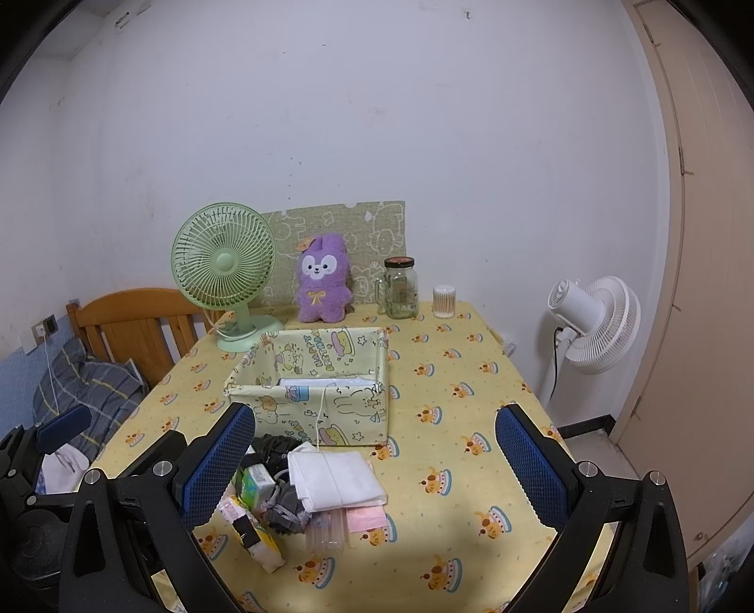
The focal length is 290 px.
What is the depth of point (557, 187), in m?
0.670
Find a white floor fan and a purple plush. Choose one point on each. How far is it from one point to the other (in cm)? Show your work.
White floor fan: at (601, 316), depth ≈ 60.8 cm
Purple plush: at (323, 296), depth ≈ 69.3 cm
Gap in the image plane ≈ 73.3 cm
Depth gap = 69.3 − 60.8 = 8.5 cm
Total distance = √(gap in the image plane² + depth gap²) = √(73.3² + 8.5²) = 73.8 cm
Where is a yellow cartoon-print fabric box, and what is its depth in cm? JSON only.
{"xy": [354, 411], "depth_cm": 32.1}
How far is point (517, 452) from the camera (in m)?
0.085
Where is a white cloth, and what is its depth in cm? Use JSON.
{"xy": [328, 479], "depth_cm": 24.5}
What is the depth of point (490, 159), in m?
0.652
